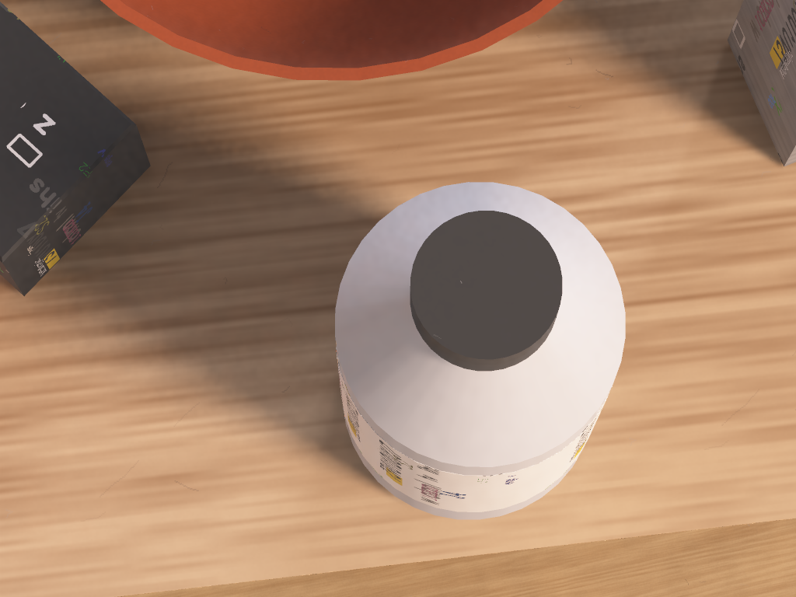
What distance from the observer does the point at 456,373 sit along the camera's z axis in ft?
1.797

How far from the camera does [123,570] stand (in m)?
0.649

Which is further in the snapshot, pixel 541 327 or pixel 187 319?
pixel 187 319

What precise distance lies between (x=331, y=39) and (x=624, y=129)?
77 millimetres

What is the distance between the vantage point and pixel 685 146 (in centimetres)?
67.1

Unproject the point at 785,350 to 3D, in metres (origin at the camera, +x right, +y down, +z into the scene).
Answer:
(0.094, 0.013, 0.660)

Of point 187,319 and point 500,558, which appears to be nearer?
point 187,319

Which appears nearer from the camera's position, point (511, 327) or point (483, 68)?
point (511, 327)

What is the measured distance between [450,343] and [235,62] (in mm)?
123

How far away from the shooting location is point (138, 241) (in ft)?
2.184

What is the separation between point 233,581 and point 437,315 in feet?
0.462

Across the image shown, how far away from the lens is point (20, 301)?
66.3cm

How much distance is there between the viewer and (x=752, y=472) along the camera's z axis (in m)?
0.654

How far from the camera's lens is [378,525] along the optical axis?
652mm

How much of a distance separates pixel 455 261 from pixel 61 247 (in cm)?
15.3

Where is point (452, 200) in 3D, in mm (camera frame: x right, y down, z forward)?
(11, -20, 569)

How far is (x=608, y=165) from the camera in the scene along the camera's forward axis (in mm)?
670
